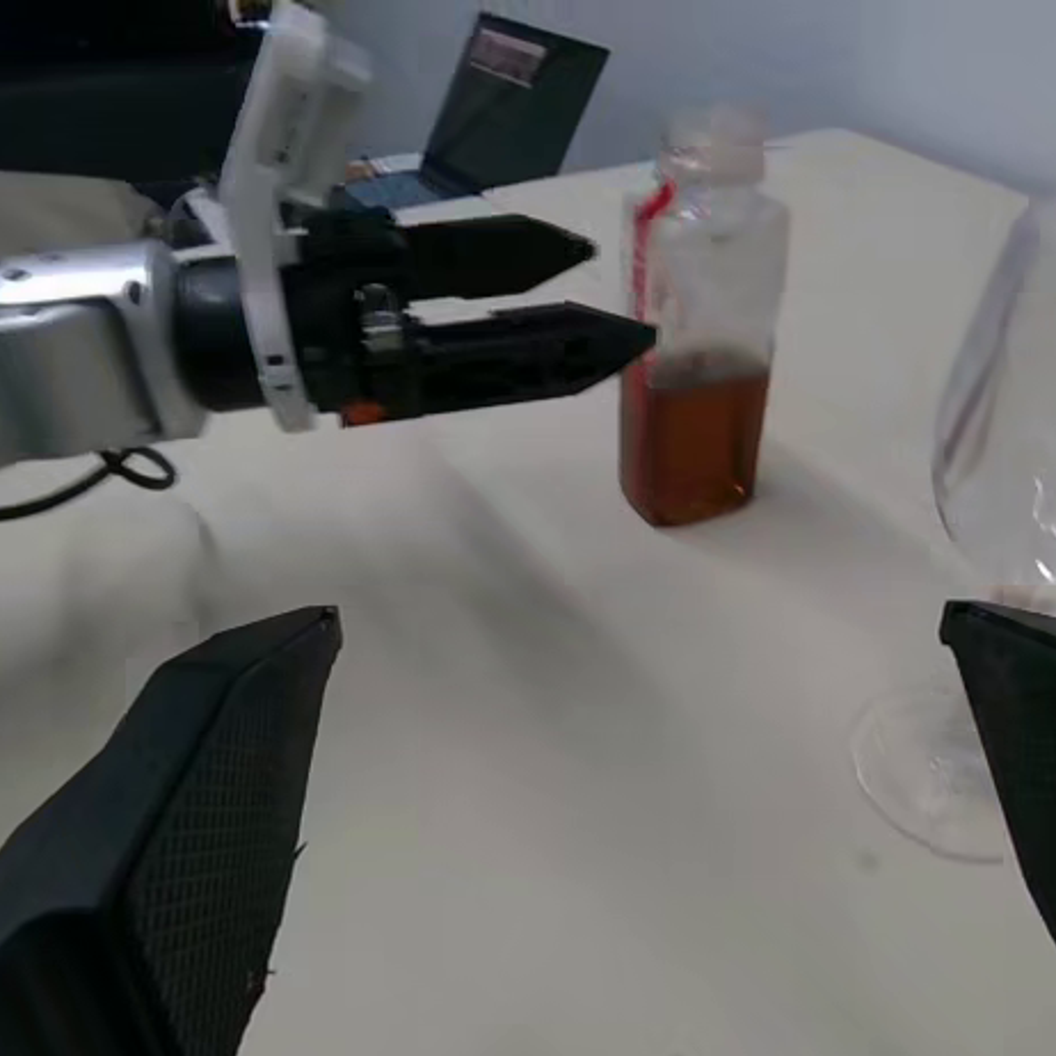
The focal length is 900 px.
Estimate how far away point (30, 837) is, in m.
0.060
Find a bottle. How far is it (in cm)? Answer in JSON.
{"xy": [709, 238], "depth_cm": 30.7}
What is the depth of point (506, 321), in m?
0.271
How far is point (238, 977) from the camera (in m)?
0.071
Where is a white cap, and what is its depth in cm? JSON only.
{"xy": [714, 147], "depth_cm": 29.7}
